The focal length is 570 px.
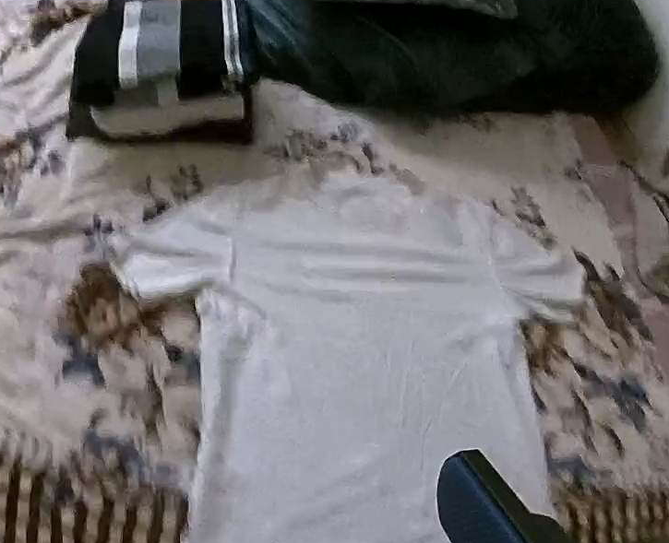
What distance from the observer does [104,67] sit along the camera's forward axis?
80.4 centimetres

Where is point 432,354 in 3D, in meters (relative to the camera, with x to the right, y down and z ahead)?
(0.137, 0.112, 0.768)

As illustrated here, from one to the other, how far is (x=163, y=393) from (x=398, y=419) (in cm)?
30.3

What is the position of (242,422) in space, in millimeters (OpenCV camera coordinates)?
(-110, 188, 678)

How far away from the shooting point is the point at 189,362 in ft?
2.33

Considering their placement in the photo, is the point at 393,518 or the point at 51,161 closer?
the point at 393,518

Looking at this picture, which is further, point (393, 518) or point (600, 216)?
point (600, 216)

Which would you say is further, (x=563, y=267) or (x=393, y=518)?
(x=563, y=267)

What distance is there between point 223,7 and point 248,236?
430 mm

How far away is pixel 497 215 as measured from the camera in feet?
3.02

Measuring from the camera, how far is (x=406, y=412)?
28.29 inches

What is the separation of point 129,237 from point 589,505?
77.2cm

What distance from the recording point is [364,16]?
3.050ft

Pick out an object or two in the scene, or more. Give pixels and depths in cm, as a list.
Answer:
- white T-shirt (358, 372): 73.9 cm

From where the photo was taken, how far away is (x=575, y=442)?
0.73 m

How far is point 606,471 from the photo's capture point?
715 mm

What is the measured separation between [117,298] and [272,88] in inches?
19.85

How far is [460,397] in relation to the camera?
2.430 feet
